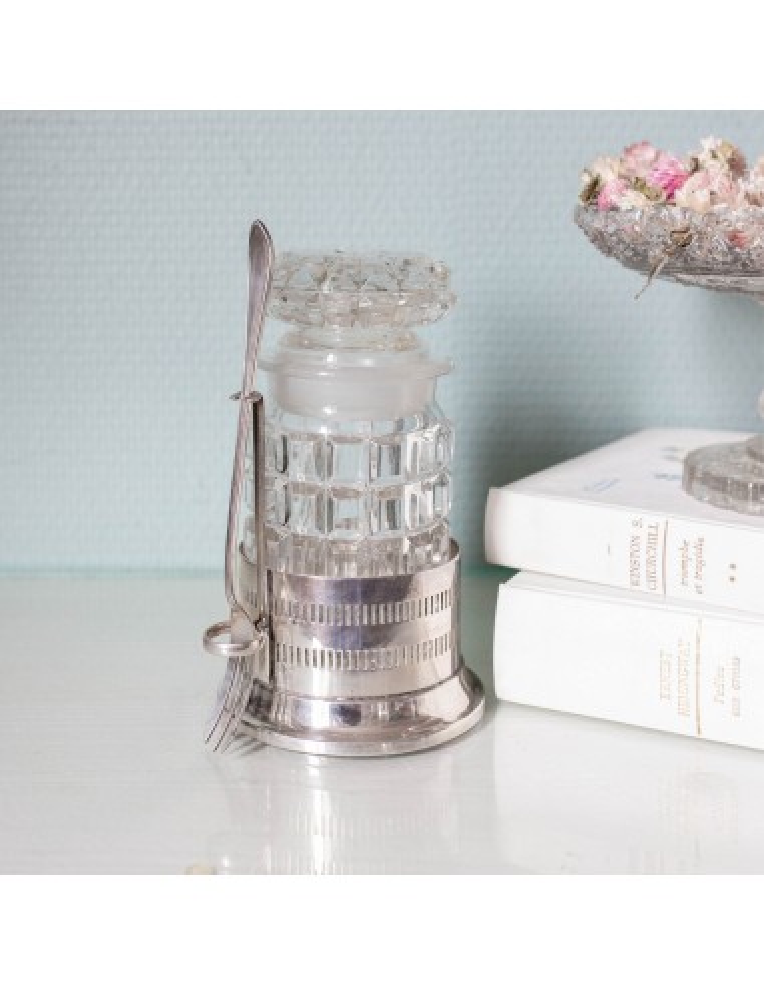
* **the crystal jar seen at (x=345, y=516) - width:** 7.9 cm
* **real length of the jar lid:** 6.5 cm
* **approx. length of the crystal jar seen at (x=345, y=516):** 18.2 cm
